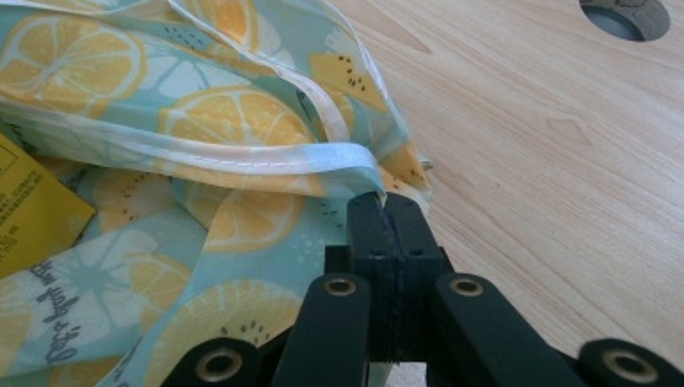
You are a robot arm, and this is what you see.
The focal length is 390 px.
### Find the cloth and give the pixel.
(x=228, y=121)

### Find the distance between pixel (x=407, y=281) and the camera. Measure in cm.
7.7

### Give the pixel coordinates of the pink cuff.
no pink cuff visible

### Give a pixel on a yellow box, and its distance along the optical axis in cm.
(x=6, y=208), 11.1 centimeters

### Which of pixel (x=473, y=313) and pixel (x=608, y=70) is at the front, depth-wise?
pixel (x=473, y=313)

